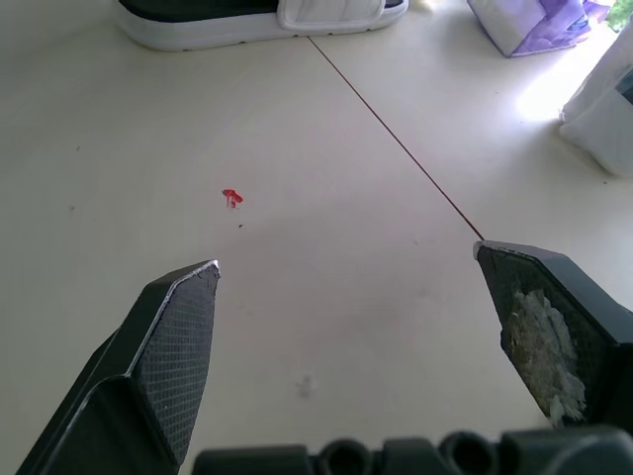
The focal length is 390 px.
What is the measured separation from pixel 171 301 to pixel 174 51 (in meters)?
0.26

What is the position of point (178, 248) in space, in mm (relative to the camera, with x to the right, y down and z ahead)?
(-76, 4, 206)

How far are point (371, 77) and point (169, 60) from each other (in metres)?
0.16

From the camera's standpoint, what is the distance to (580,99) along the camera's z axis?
31.4cm

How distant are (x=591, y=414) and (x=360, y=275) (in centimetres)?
16.8

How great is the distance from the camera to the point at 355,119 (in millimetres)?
295

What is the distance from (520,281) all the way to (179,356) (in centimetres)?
7.1

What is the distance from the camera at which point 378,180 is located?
270mm

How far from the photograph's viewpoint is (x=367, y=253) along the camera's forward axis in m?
0.24

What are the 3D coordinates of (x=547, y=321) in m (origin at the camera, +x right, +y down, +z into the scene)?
(0.043, 0.015, 0.072)

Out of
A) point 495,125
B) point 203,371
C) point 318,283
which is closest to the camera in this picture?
point 203,371

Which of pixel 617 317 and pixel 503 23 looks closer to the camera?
pixel 617 317

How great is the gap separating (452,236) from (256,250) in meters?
0.13

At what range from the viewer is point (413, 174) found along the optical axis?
281mm

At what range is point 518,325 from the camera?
0.08 metres

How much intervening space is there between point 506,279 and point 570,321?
0.02 metres

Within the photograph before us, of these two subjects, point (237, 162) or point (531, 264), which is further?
point (237, 162)

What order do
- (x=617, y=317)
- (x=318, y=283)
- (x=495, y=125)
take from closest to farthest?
1. (x=617, y=317)
2. (x=318, y=283)
3. (x=495, y=125)

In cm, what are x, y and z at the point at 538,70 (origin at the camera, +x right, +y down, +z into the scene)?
(22.7, -17.7, 39.3)

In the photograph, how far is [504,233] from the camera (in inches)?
10.48

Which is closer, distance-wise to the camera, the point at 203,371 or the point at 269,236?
the point at 203,371

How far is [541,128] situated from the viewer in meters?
0.34

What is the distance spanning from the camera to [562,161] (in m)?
0.32
